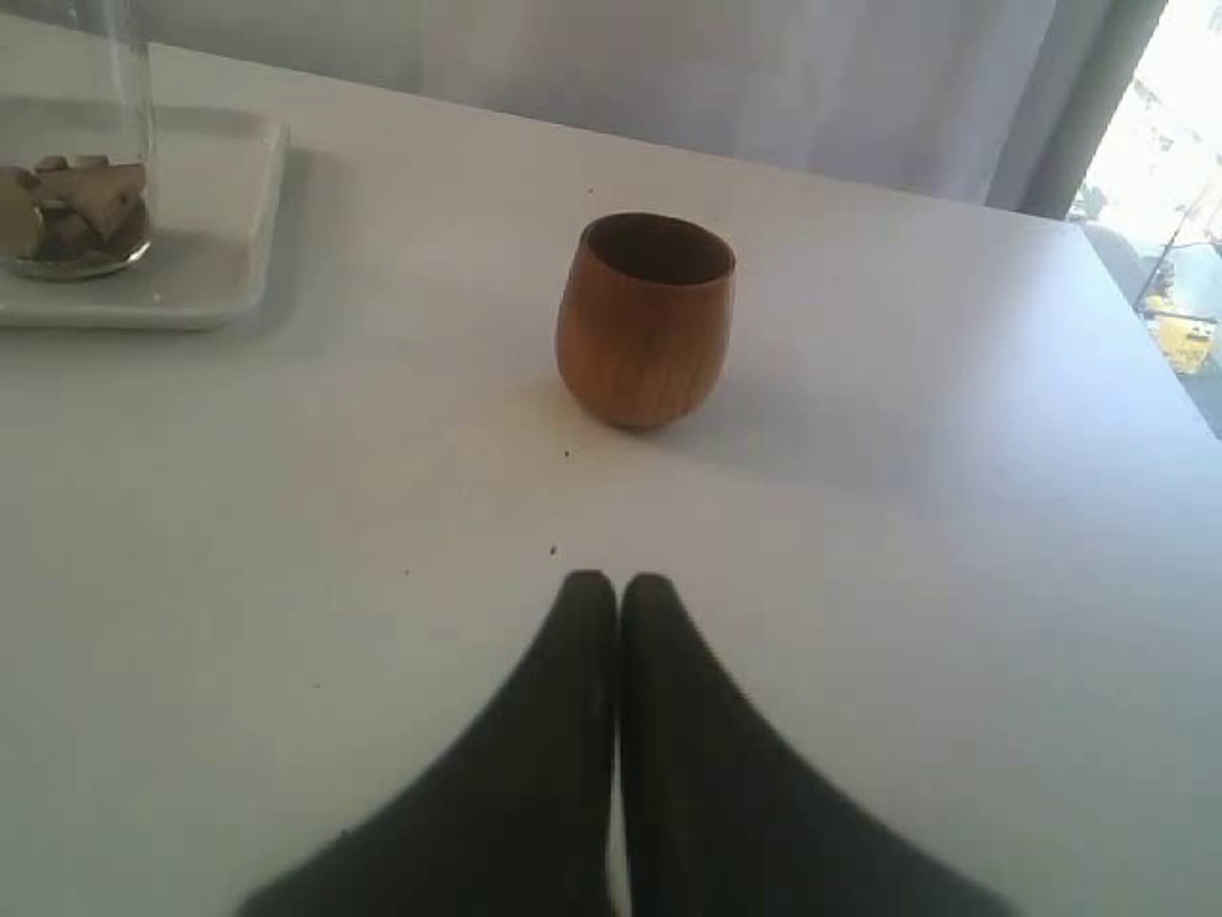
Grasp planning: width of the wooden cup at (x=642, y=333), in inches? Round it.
around 3 in
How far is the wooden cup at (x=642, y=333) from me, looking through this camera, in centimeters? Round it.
around 38 cm
